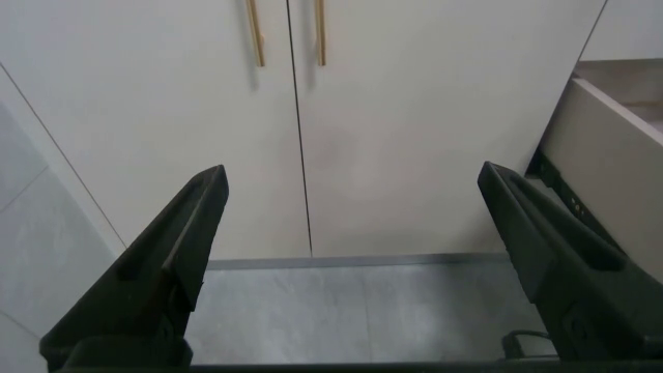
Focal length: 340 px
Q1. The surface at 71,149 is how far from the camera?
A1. The surface at 71,149 sits 55.9 cm from the camera.

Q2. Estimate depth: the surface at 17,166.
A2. Measured from the camera, the surface at 17,166 is 52.9 cm away.

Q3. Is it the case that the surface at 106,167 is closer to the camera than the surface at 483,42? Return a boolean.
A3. False

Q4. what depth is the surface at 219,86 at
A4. Judging by eye, the surface at 219,86 is 48.5 cm from the camera.

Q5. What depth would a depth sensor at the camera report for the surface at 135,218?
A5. Along the camera's viewing axis, the surface at 135,218 is 67.1 cm out.

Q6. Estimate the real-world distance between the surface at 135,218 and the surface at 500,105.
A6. The surface at 135,218 and the surface at 500,105 are 69.2 cm apart.

